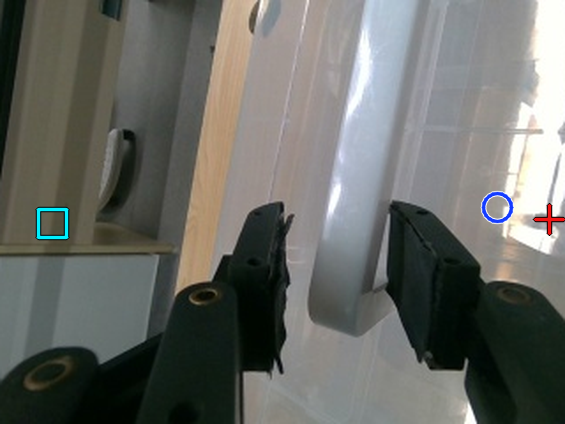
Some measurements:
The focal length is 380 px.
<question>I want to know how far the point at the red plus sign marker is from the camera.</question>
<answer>About 0.24 metres</answer>
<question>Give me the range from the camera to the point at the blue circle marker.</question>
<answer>About 0.26 metres</answer>
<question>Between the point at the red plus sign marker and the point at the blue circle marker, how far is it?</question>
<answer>About 0.03 metres</answer>
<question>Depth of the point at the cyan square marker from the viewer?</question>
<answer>About 1.27 metres</answer>
